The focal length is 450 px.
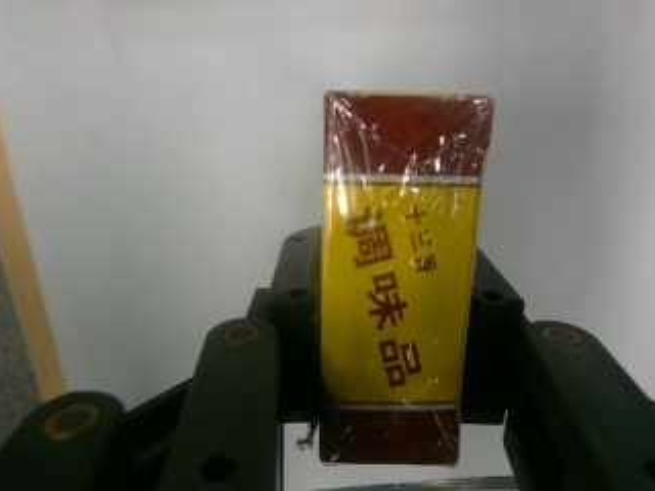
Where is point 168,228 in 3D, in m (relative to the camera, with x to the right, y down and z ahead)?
(-0.083, -0.009, 0.235)

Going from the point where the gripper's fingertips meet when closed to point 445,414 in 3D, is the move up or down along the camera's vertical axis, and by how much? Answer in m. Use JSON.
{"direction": "down", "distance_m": 0.024}

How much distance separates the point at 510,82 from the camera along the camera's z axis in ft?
0.693

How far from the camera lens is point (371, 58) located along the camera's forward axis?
209 mm

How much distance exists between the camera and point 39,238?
23.7 centimetres

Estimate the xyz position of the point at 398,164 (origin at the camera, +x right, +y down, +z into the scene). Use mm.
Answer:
(12, -13, 72)

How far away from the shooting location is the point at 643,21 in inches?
7.99

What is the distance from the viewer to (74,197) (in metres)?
0.230

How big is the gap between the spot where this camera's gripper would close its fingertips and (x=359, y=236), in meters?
0.039

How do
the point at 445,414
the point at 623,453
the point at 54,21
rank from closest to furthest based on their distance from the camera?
the point at 623,453 → the point at 445,414 → the point at 54,21

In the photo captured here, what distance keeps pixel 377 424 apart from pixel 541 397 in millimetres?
29

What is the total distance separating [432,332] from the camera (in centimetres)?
7.7

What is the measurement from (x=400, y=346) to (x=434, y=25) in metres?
0.178

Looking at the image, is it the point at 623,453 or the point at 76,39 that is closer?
the point at 623,453

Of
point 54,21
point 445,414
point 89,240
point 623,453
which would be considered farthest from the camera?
point 89,240

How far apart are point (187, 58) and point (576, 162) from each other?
0.197 m

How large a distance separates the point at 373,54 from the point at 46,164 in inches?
6.79

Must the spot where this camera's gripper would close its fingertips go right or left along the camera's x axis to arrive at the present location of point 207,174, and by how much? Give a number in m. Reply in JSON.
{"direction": "left", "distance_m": 0.070}

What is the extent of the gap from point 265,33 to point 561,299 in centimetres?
20.7

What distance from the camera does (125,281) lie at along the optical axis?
0.244 m

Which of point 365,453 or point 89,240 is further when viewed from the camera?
point 89,240

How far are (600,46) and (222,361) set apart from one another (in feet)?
0.753

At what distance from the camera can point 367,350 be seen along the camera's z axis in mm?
78

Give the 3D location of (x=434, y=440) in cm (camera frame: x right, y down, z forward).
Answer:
(1.9, 3.5, 8.0)

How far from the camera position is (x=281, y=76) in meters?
0.212

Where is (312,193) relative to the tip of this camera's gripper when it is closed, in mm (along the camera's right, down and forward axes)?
(-17, -33, 115)

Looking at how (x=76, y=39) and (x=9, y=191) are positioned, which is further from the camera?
(x=9, y=191)
